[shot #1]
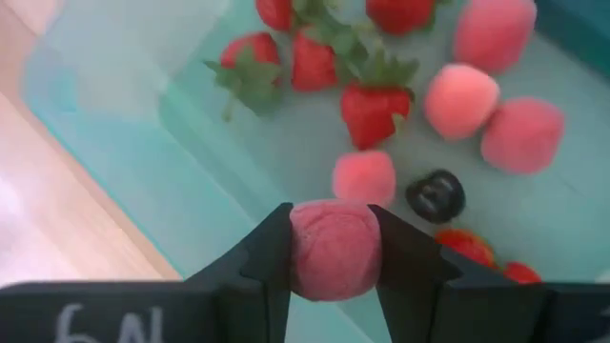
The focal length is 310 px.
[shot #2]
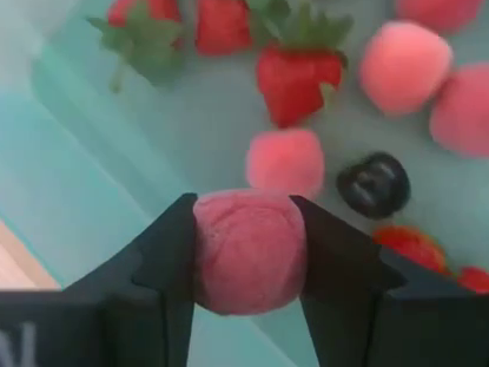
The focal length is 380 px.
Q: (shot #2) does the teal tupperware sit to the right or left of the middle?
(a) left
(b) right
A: (a) left
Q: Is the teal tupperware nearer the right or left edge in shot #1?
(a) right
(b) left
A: (b) left
